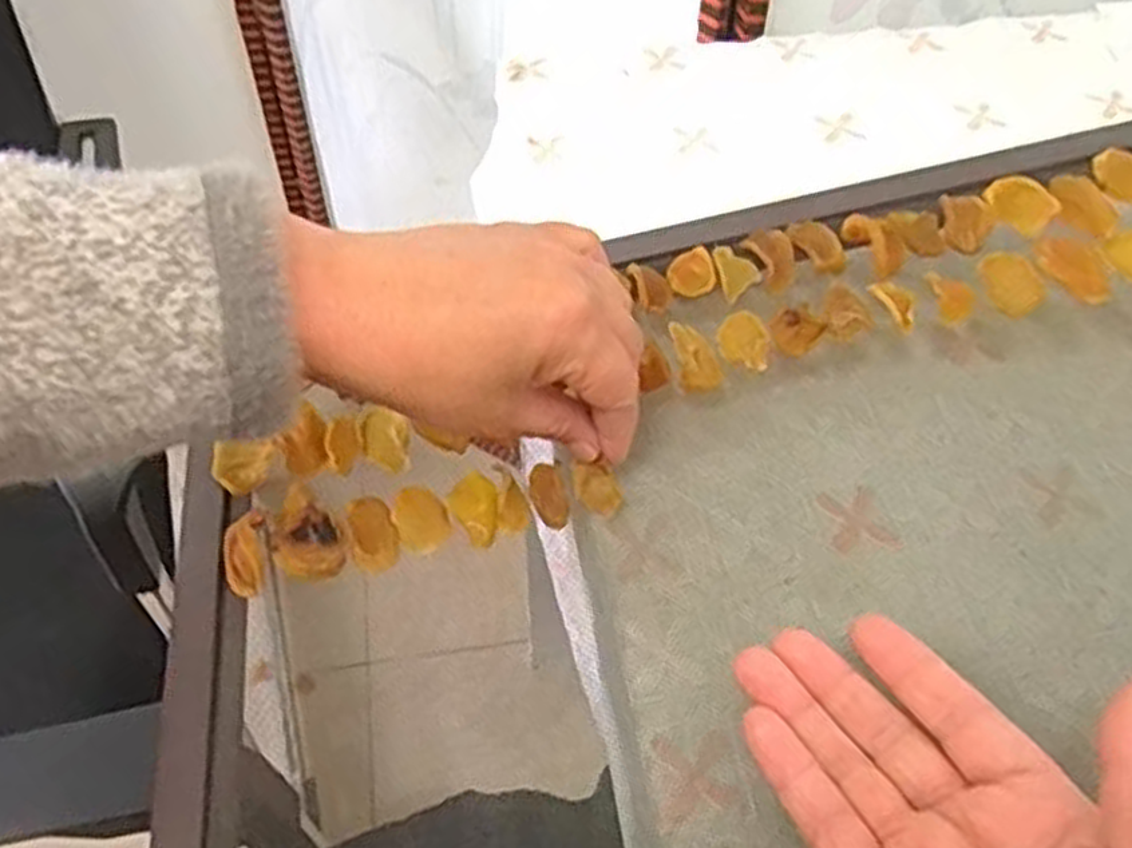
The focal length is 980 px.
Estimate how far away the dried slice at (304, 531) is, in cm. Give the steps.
Opposite edges: (303, 484), (303, 579)
Physical size ≈ 3.6 cm
Size in the image = 579 - 484 = 95 px
Distance from the camera = focal length * physical size / size in the image = 980 * 3.6 / 95 = 37.1 cm
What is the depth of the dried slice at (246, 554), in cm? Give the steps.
Opposite edges: (244, 513), (247, 599)
Physical size ≈ 3.2 cm
Size in the image = sqrt((247 - 244)^2 + (599 - 513)^2) = 86 px
Distance from the camera = focal length * physical size / size in the image = 980 * 3.2 / 86 = 36.5 cm
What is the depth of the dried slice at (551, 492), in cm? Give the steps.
Opposite edges: (540, 463), (555, 530)
Physical size ≈ 2.6 cm
Size in the image = sqrt((555 - 540)^2 + (530 - 463)^2) = 69 px
Distance from the camera = focal length * physical size / size in the image = 980 * 2.6 / 69 = 36.9 cm
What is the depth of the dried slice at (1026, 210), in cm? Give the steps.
Opposite edges: (992, 182), (1044, 229)
Physical size ≈ 3.0 cm
Size in the image = sqrt((1044 - 992)^2 + (229 - 182)^2) = 70 px
Distance from the camera = focal length * physical size / size in the image = 980 * 3.0 / 70 = 42.0 cm
